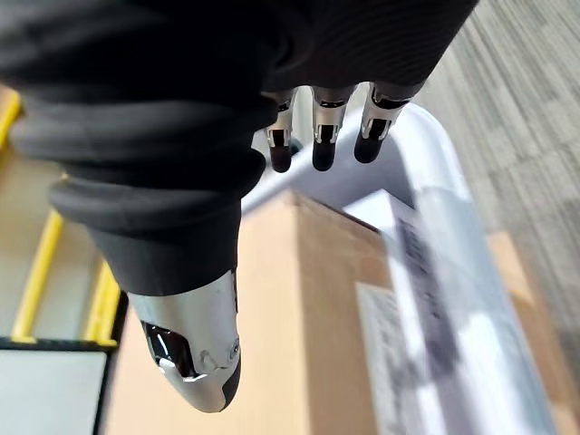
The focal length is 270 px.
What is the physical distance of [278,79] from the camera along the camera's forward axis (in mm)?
84

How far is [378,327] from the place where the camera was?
195 mm

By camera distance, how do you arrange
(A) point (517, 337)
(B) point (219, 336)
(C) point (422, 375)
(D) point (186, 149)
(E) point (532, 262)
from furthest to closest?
(E) point (532, 262), (C) point (422, 375), (A) point (517, 337), (B) point (219, 336), (D) point (186, 149)

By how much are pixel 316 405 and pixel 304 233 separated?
0.10m

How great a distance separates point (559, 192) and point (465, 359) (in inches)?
23.73

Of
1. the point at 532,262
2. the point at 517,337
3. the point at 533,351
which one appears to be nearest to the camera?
the point at 517,337

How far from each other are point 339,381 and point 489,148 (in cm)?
73.7

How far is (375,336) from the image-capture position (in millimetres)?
191

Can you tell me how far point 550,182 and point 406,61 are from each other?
2.266 ft

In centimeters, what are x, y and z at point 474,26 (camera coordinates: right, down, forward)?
(55.6, -58.3, 77.9)

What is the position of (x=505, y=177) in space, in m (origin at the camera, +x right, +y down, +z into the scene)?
(0.502, -0.115, 0.613)

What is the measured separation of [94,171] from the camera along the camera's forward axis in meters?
0.05

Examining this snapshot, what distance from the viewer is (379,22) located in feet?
0.21

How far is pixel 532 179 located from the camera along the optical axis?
1.876 ft

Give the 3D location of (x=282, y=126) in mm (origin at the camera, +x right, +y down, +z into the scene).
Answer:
(0, -54, 146)

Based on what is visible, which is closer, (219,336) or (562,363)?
(219,336)

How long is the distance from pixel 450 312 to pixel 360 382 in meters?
0.07

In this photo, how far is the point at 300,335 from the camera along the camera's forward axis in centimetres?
16.8

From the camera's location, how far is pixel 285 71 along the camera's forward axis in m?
0.07

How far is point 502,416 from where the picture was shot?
131 millimetres

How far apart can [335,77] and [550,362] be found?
484 millimetres

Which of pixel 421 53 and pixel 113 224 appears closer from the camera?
pixel 113 224

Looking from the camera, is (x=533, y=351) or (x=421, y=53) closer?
(x=421, y=53)
